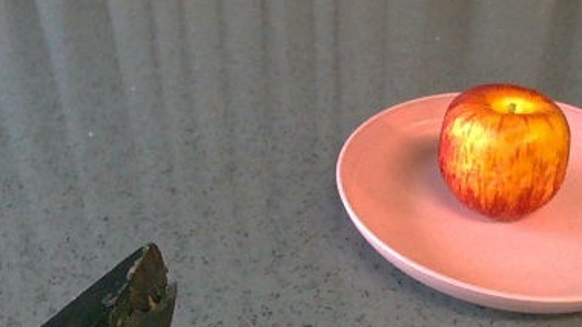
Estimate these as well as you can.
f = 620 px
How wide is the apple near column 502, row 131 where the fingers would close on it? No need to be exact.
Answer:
7 centimeters
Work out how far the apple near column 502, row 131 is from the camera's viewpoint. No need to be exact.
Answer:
31 centimeters
